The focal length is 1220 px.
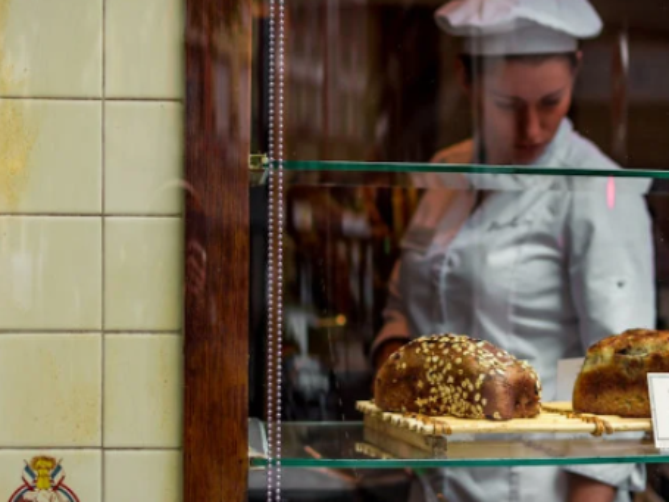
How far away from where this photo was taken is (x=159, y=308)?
4.47 ft

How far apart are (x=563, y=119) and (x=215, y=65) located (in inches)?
27.2

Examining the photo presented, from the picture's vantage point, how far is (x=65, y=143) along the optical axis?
1.37 m

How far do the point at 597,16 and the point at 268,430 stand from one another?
0.89 meters

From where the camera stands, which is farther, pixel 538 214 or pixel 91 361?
pixel 538 214

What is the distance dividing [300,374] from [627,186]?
57cm

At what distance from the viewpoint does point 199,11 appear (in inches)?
52.8

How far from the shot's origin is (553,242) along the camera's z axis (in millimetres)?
1915

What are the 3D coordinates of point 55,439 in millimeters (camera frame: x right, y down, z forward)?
(-308, 208, 1372)

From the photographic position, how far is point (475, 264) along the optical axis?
1.92 m

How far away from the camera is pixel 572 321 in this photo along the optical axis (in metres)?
1.87

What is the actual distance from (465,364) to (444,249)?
0.38 meters

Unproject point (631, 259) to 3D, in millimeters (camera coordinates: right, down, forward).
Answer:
(465, 14, 1885)

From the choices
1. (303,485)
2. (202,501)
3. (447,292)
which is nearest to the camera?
(202,501)

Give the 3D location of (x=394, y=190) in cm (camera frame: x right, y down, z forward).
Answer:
(9, -9, 175)

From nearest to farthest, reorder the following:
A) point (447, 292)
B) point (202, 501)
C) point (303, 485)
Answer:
point (202, 501)
point (303, 485)
point (447, 292)

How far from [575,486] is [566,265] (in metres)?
0.38

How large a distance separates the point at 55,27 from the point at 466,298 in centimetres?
80

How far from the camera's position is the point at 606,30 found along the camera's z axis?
6.14 ft

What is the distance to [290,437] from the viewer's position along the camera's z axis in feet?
4.90

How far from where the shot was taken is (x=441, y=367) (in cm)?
155

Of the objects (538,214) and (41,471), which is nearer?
(41,471)

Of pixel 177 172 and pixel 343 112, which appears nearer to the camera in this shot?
pixel 177 172
